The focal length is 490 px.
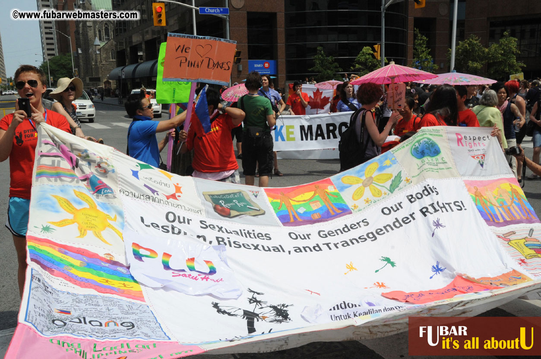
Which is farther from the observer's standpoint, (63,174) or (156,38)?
(156,38)

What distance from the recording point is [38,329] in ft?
7.93

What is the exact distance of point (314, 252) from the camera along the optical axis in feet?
13.0

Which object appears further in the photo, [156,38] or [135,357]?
[156,38]

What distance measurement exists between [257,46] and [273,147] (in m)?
32.6

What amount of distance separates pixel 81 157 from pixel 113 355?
6.24ft

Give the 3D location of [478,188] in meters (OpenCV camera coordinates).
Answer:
(1.95, 0.08, 4.55)

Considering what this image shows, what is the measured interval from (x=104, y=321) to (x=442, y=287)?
2406mm

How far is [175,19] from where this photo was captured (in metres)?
47.8

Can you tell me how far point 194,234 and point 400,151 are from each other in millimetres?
2174

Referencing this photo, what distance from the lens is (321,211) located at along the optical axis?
4.38m

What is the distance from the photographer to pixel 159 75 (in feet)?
16.9

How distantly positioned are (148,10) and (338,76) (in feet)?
97.3

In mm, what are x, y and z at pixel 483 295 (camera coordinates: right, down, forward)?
(1426, 775, 3242)

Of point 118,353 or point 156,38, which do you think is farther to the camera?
point 156,38

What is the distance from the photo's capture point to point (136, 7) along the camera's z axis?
6328 cm

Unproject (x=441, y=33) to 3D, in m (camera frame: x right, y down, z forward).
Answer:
(16.55, -14.16, 46.84)

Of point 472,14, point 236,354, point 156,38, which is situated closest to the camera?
point 236,354

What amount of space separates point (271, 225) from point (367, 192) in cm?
100

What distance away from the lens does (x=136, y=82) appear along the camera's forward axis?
68062 mm

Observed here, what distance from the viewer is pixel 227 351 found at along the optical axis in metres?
2.62

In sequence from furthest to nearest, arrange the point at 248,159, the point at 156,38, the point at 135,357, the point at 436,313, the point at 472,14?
the point at 156,38 → the point at 472,14 → the point at 248,159 → the point at 436,313 → the point at 135,357

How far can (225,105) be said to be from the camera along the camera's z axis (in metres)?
5.60
